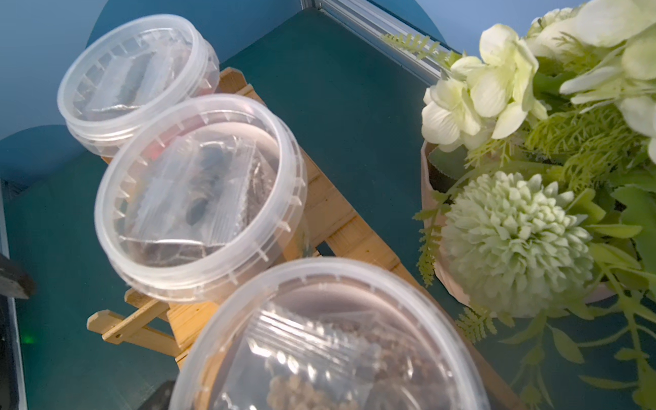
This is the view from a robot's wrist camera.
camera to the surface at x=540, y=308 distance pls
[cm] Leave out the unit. 15.8
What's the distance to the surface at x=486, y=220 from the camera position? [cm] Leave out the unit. 16.3
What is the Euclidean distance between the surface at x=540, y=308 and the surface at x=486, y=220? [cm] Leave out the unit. 4.3
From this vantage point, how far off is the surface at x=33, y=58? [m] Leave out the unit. 0.529
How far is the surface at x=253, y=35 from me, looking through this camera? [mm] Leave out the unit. 719
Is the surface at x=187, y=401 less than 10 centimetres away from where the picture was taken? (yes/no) Yes.
